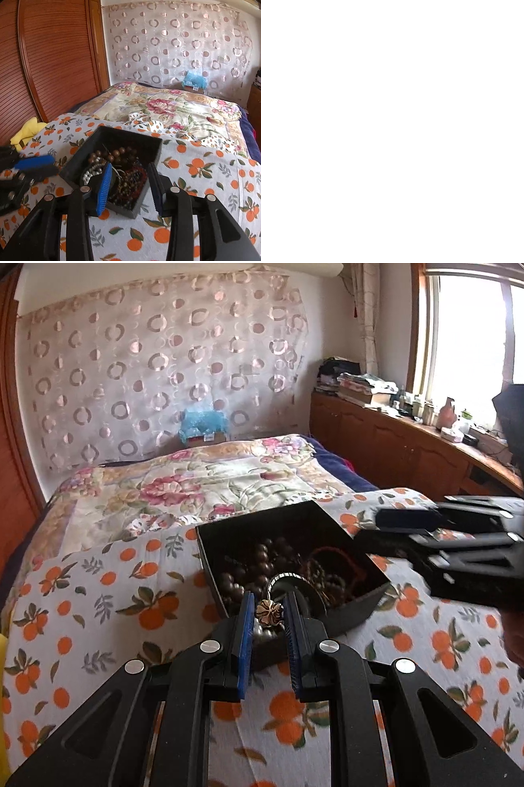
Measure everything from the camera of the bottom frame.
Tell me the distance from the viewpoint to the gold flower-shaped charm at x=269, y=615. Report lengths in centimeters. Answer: It's about 11.6 cm away.
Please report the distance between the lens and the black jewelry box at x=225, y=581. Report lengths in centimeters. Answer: Approximately 21.2 cm.
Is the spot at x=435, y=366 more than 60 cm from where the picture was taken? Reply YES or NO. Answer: YES
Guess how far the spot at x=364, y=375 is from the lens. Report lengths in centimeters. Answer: Depth: 154.8 cm.
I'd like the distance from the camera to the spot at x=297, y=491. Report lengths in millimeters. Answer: About 963 mm.
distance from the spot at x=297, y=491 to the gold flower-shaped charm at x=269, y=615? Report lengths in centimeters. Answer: My estimate is 87.6 cm.
